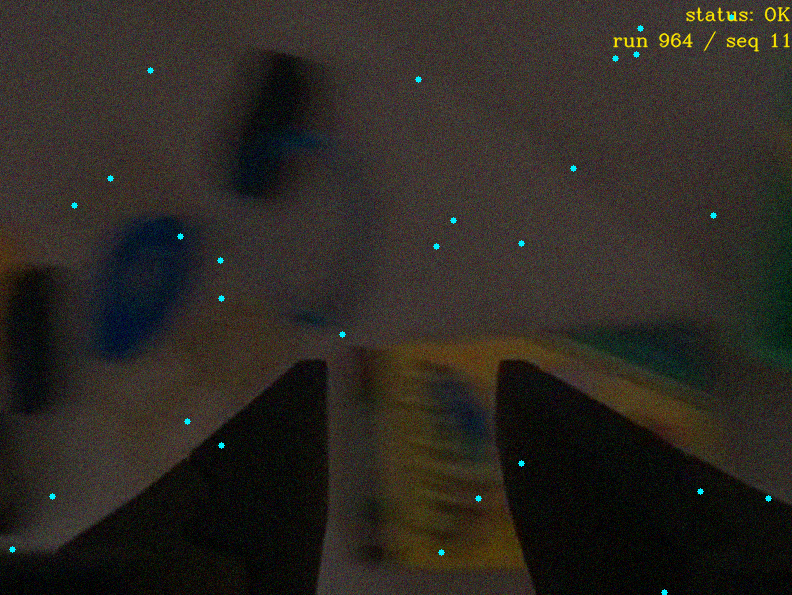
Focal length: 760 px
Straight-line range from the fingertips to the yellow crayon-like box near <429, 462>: 0.144 m.
